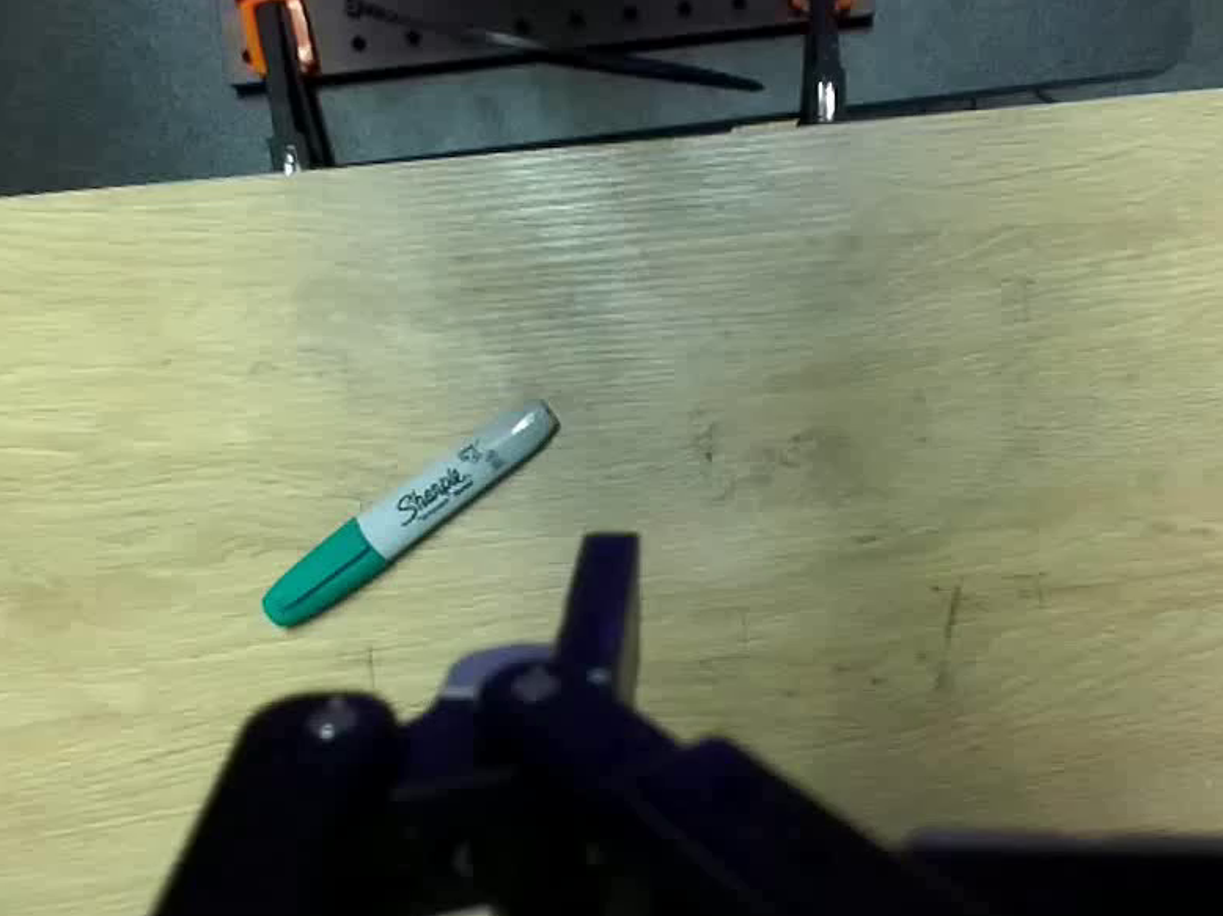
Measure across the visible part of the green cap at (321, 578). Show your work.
Actual size ≈ 5.1 cm
Opposite edges: (269, 618), (367, 543)
Apparent size = √((367 − 269)² + (618 − 543)²) = 123 px
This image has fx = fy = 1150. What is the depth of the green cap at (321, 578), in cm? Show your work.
Depth = focal length × actual size / apparent size = 1150 × 5.1 / 123 = 47.7 cm
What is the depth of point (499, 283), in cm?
46.8
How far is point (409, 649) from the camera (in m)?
0.473
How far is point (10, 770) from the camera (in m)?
0.472
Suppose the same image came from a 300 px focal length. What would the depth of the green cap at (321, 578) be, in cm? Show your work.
Depth = focal length × actual size / apparent size = 300 × 5.1 / 123 = 12.4 cm
